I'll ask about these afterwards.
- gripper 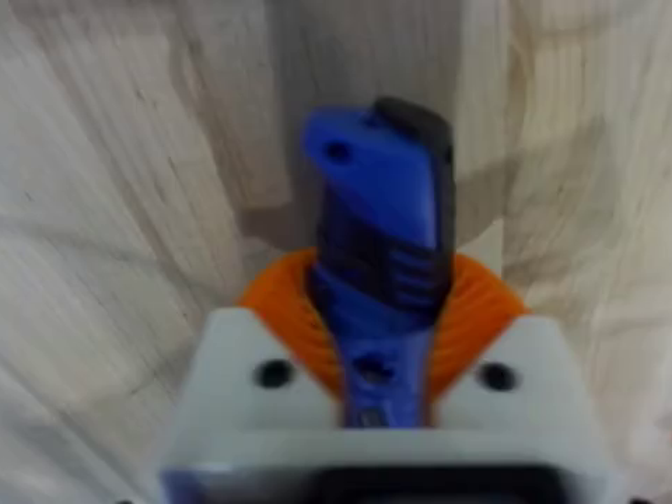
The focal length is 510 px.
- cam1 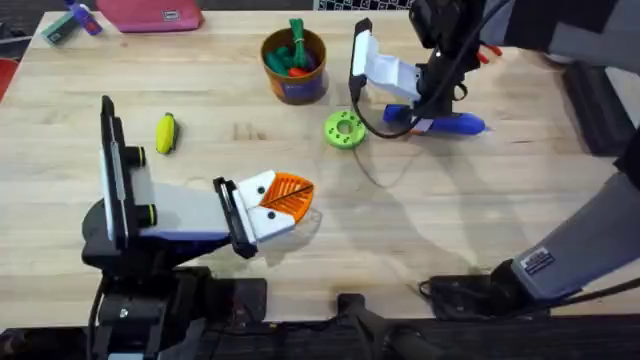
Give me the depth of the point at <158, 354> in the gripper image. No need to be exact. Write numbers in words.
two hundred forty-four millimetres
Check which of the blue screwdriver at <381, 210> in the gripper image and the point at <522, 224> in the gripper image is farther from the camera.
the point at <522, 224> in the gripper image
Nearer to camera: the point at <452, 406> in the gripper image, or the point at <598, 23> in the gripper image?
the point at <452, 406> in the gripper image
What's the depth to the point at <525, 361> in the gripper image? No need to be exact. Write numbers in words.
one hundred twenty-nine millimetres
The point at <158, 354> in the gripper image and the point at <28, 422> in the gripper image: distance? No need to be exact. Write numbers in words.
eighty-five millimetres
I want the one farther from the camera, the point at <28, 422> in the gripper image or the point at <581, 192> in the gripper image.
the point at <28, 422> in the gripper image
